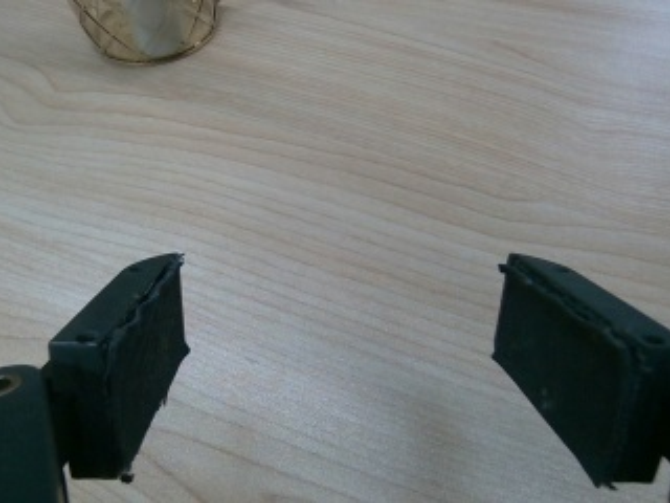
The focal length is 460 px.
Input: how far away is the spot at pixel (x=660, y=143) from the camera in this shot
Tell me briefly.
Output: 19.4 cm, roughly.
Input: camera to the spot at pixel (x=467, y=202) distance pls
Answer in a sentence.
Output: It's roughly 17.7 cm from the lens.
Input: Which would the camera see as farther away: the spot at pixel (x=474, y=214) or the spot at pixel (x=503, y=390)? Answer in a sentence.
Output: The spot at pixel (x=474, y=214), it's more distant.
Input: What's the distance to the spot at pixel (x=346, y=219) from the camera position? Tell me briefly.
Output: Depth: 17.2 cm.
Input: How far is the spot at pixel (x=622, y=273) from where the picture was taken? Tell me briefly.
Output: Roughly 16.1 cm.
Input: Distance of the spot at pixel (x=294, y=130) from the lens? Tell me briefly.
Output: Depth: 19.7 cm.
